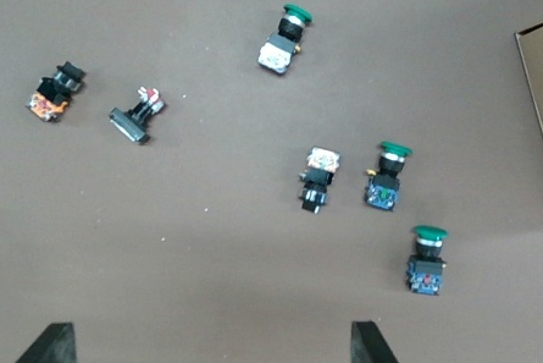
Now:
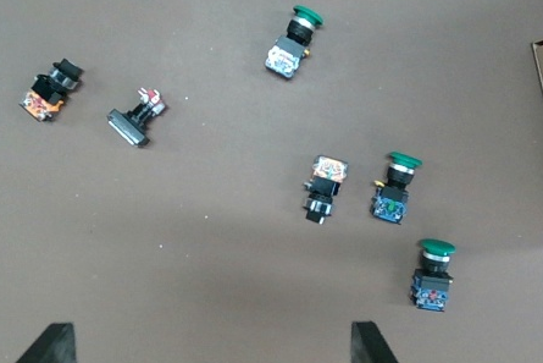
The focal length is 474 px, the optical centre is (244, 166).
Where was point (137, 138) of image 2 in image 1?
[138, 135]
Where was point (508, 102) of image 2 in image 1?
[494, 90]
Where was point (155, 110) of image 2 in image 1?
[154, 108]
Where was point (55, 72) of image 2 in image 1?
[59, 75]
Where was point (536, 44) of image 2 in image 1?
[518, 34]
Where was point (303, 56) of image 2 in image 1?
[294, 53]
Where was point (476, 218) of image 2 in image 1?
[467, 203]
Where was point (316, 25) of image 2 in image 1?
[306, 22]
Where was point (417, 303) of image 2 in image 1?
[412, 288]
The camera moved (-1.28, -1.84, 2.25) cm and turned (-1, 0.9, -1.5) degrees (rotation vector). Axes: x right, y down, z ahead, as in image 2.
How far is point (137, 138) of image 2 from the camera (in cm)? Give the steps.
In image 1: (138, 135)
Lens distortion: small
With the camera's turn undone = (138, 135) rotated by (1, -0.9, 1.5) degrees = (131, 124)
Shift in y = 124 − 138 = -14 px
Pixels from centre = 124 − 166 = -42 px
Depth = (focal length × move down − pixels from centre × move ahead) ÷ shift = (474 × (-1.84) − (-42) × 2.25) ÷ (-14) = (-872.16 − (-94.5)) ÷ (-14) = -777.66 ÷ (-14) = 55.5 cm
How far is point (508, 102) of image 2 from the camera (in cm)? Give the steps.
In image 1: (494, 90)
Lens distortion: small
With the camera's turn undone = (494, 90) rotated by (1, -0.9, 1.5) degrees = (487, 89)
Shift in x = 487 − 508 = -21 px
Pixels from centre = 487 − 244 = 243 px
Depth = (focal length × move right − pixels from centre × move ahead) ÷ shift = (474 × (-1.28) − 243 × 2.25) ÷ (-21) = (-606.72 − 546.75) ÷ (-21) = -1153.47 ÷ (-21) = 54.9 cm
